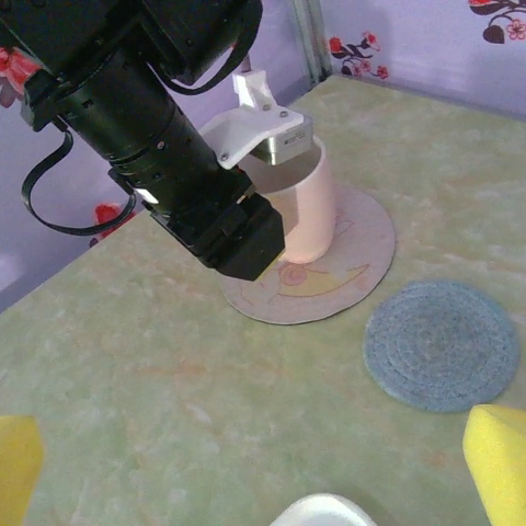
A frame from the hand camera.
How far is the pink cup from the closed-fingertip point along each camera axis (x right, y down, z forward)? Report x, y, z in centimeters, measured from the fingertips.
(4.9, -8.1, 25.1)
